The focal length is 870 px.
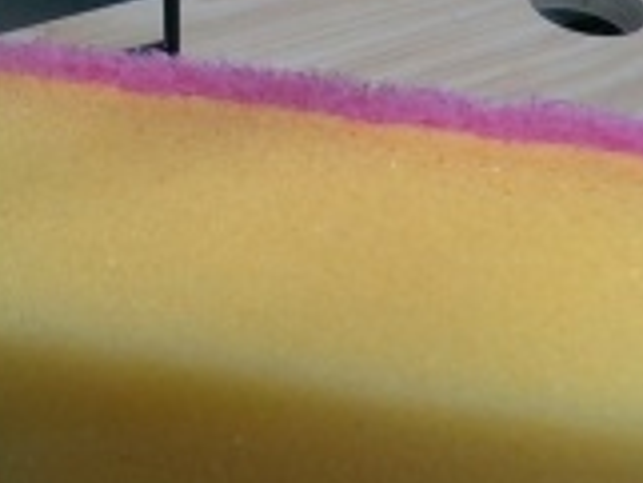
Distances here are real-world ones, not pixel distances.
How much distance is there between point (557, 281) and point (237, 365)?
20 mm

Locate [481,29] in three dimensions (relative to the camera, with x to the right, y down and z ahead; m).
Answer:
(0.063, -0.085, 0.367)

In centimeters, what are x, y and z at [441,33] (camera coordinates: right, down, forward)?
(4.6, -8.3, 36.2)

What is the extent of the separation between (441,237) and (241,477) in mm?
21

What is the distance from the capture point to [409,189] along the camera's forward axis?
0.185ft

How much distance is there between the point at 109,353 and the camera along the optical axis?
1.93 inches

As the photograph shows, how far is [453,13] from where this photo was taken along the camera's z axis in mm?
375

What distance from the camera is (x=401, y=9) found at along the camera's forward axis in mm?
372

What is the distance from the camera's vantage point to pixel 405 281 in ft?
0.172

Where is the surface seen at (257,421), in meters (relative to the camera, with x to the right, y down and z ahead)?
(-0.004, 0.011, 0.052)

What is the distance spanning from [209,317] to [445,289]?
0.55 inches

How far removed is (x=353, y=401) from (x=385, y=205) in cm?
1.3

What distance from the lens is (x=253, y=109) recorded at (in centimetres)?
5.9

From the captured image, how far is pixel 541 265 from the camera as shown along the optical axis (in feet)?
0.179

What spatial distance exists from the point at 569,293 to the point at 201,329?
22 mm

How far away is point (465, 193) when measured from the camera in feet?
0.186

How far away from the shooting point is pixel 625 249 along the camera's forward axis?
0.056m
